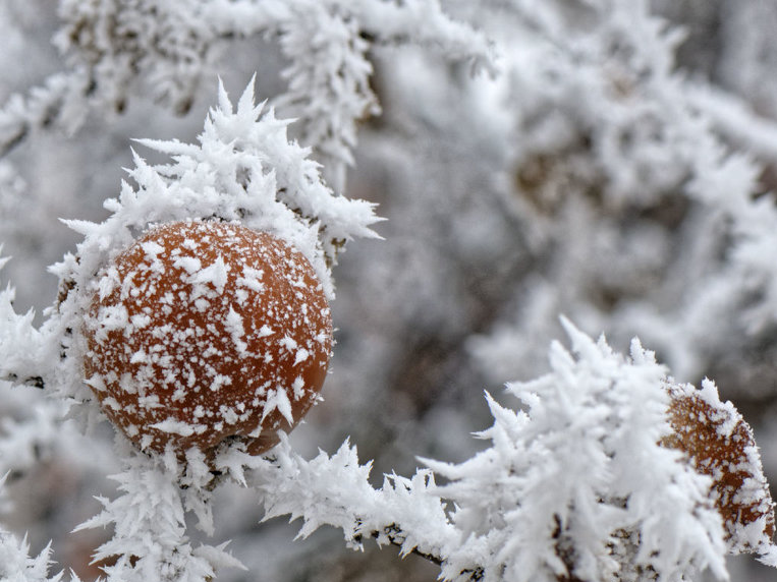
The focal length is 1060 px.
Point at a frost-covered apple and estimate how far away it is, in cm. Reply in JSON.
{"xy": [206, 338], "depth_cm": 16.3}
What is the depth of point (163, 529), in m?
0.176
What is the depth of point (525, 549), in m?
0.149
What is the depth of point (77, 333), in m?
0.172
